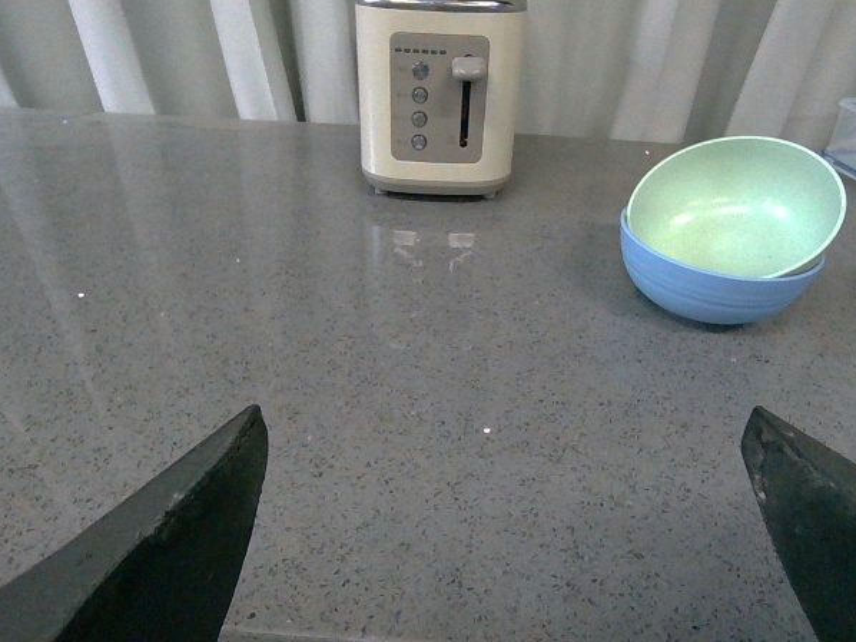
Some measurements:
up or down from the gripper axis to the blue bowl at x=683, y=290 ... down
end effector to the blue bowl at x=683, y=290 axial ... 26 cm
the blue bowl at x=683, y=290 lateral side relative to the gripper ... right
